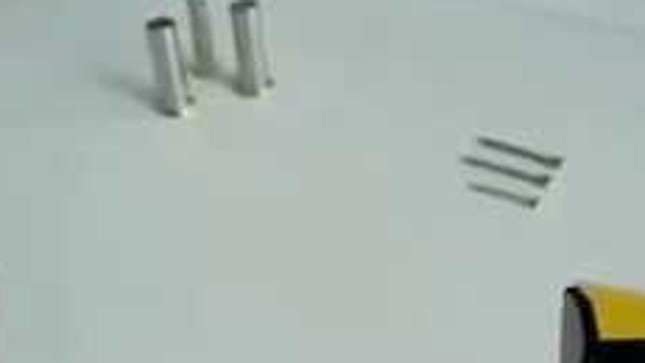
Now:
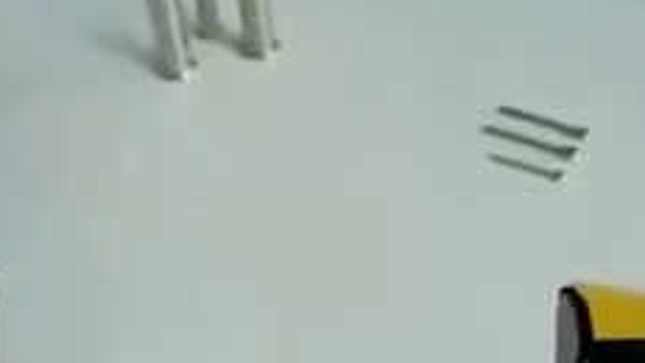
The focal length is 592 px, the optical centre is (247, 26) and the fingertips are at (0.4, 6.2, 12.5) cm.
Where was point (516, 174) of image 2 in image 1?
[494, 201]
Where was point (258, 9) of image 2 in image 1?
[253, 49]
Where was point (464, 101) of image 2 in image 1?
[445, 134]
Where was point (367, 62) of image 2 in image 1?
[355, 99]
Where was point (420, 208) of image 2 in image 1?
[404, 234]
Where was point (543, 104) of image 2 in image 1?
[521, 136]
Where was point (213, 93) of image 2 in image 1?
[209, 129]
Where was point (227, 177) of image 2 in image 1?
[223, 207]
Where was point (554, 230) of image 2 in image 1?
[532, 255]
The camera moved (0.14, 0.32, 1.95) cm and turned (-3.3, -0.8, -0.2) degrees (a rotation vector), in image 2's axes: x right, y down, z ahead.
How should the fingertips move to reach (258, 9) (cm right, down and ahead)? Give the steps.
In image 1: (253, 49)
Lens distortion: small
Corrected for the turn = (253, 49) rotated by (3.3, 0.8, 0.2) degrees = (261, 15)
Shift in y = 15 - 9 = 6 px, too small to triangulate
Estimated depth ≈ 36.6 cm
Right of the camera = (x - centre x) · depth / focal length = (258 - 247) · 36.6 / 592 = 0.7 cm
Down from the camera = (y - centre y) · depth / focal length = (9 - 26) · 36.6 / 592 = -1.1 cm
From the fingertips = (right, down, depth) - fingertips = (0.7, -1.1, 36.6) - (0.4, 6.2, 12.5) = (0.3, -7.3, 24.1) cm
Between the fingers? no
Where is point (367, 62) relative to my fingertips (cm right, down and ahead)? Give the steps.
In image 1: (355, 99)
Lens distortion: small
Corrected for the turn = (355, 99) rotated by (3.3, 0.8, 0.2) degrees = (363, 65)
Shift in x = 363 - 367 = -4 px, too small to triangulate
Estimated depth ≈ 36.3 cm
Right of the camera = (x - centre x) · depth / focal length = (367 - 247) · 36.3 / 592 = 7.4 cm
Down from the camera = (y - centre y) · depth / focal length = (62 - 26) · 36.3 / 592 = 2.2 cm
From the fingertips = (right, down, depth) - fingertips = (7.4, 2.2, 36.3) - (0.4, 6.2, 12.5) = (7.0, -4.0, 23.8) cm
Between the fingers? no
